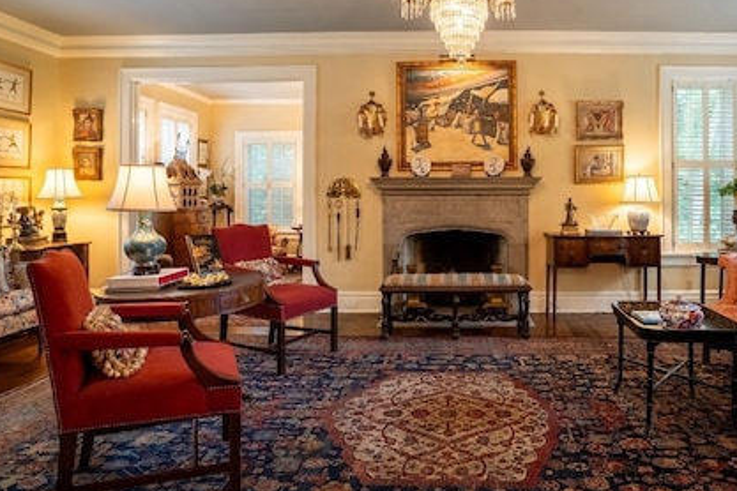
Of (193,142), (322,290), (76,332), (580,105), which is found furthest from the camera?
(193,142)

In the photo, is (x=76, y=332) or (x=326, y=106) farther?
(x=326, y=106)

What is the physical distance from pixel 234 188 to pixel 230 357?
7.15 meters

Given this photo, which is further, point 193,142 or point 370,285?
point 193,142

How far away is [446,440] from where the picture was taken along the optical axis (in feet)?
8.38

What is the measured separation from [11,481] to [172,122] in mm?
6422

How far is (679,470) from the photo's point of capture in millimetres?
2153

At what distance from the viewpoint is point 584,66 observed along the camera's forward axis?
5.28m

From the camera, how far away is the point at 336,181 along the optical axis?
5.69 meters

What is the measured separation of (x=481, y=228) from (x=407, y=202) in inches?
32.5

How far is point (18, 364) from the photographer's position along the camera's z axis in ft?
13.6

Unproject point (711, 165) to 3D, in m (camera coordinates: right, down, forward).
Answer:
(3.65, -0.86, 5.21)

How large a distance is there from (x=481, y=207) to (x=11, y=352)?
4199 millimetres

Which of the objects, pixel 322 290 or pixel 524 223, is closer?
pixel 322 290

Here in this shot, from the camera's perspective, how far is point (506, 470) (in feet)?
7.35

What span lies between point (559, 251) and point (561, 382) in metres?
1.99

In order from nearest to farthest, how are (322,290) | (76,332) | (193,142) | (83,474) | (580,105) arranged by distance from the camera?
(76,332), (83,474), (322,290), (580,105), (193,142)

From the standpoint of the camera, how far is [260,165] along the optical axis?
9.19 meters

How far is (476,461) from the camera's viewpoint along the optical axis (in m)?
2.33

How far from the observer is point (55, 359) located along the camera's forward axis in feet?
6.59

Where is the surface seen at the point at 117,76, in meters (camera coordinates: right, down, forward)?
(-2.65, -1.82, 5.97)

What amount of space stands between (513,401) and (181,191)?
5.96 meters

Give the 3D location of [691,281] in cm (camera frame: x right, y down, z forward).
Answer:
(347, 39, 532)
